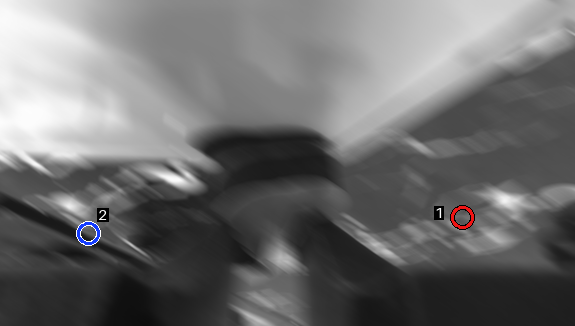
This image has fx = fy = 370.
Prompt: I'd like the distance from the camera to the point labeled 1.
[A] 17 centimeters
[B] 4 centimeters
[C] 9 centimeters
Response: [A] 17 centimeters

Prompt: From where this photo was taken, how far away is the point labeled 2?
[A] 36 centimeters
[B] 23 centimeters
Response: [B] 23 centimeters

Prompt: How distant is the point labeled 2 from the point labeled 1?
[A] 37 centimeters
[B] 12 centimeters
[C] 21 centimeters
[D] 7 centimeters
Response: [C] 21 centimeters

